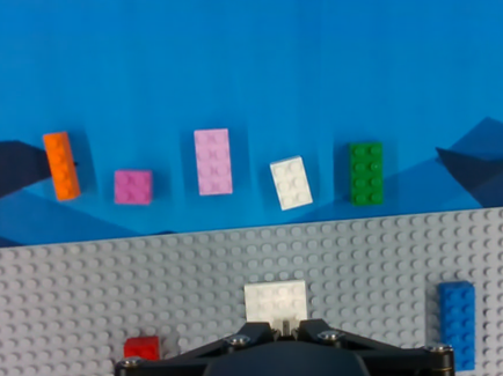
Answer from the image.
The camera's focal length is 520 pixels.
Q: A caption banner slides in from one edge of the photo. From which edge, bottom or top, must it come to cover the small green plastic Lego brick seen at (366,153) before the grey baseplate?
A: top
Q: When shrinking the frame from the left edge only, which survives the crop longest, the small blue brick seen at (456,292) or the grey baseplate?
A: the small blue brick
Q: Which sits closer to the frame's left border: the white block seen at (289,171) or the small blue brick seen at (456,292)?
A: the white block
Q: If this image were displayed normally, would the grey baseplate show up on the left or right half?
A: left
